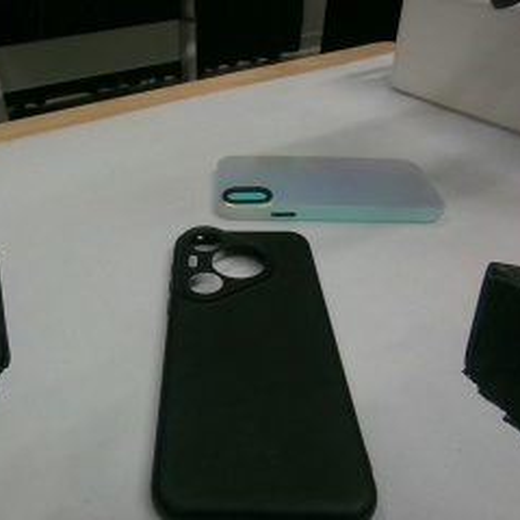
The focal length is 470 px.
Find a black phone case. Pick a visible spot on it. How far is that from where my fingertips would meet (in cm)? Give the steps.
Where the fingertips would meet: at (232, 291), depth ≈ 11.4 cm
Black phone case: at (261, 456), depth ≈ 16.9 cm
Ahead = object depth − fingertip depth = 16.9 − 11.4 = 5.5 cm
Right of the fingertips ≈ 1.5 cm
Down from the fingertips ≈ 6.3 cm
Total distance = √(ahead² + right² + down²) = √(5.5² + 1.5² + 6.3²) = 8.5 cm
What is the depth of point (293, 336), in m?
0.213
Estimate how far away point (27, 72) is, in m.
1.627
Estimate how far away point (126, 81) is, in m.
2.161
